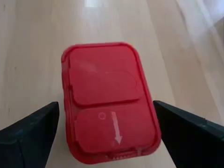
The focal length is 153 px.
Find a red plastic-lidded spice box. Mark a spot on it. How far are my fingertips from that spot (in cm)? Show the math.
Where the fingertips would meet: at (104, 110), depth ≈ 10.9 cm
Red plastic-lidded spice box: at (109, 97), depth ≈ 7.6 cm
Ahead = object depth - fingertip depth = 7.6 - 10.9 = -3.3 cm
Right of the fingertips ≈ -0.1 cm
Down from the fingertips ≈ -1.2 cm
Straight-line distance = √(ahead² + right² + down²) = √((-3.3)² + (-0.1)² + (-1.2)²) = 3.5 cm
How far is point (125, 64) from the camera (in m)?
0.083
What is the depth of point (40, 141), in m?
0.078
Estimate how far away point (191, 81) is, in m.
0.180
